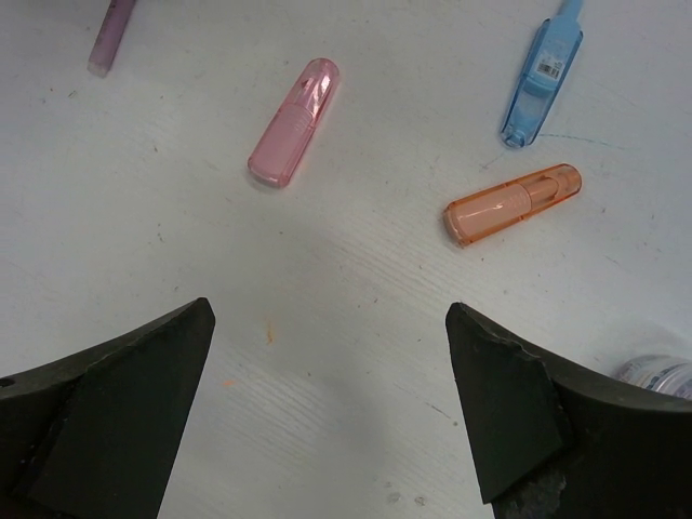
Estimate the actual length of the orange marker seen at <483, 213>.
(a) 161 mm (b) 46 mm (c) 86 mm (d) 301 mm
(c) 86 mm
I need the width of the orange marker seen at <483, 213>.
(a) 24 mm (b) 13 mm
(a) 24 mm
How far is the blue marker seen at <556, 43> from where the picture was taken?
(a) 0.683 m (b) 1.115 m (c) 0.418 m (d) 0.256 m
(d) 0.256 m
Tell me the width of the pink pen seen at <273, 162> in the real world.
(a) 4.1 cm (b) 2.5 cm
(b) 2.5 cm
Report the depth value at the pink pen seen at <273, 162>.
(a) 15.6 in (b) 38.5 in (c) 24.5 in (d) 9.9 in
(d) 9.9 in
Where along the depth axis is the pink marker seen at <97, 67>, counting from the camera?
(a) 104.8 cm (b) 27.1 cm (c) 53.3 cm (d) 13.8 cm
(b) 27.1 cm
